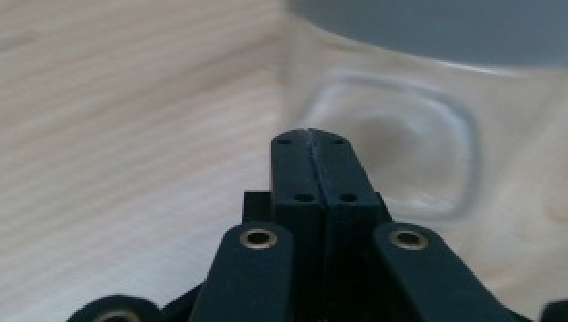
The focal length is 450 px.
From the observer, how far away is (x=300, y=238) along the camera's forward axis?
0.278ft

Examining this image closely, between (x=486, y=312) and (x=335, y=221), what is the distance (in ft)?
0.10

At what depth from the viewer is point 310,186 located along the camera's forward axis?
0.300ft

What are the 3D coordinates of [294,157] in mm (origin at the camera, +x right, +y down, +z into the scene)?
(2, -1, 111)

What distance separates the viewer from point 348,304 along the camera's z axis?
0.09m

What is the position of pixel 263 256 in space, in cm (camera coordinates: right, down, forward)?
(-0.3, 1.5, 7.0)

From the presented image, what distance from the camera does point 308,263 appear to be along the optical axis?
8.6 centimetres

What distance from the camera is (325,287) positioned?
8.7cm

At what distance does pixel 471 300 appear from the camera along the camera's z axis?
0.198ft

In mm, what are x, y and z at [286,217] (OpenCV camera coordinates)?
(0, 10, 84)

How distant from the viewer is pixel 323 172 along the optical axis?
0.10 metres

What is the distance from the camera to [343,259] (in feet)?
0.28

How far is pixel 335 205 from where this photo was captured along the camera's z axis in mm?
83

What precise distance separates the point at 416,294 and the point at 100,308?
1.66 inches
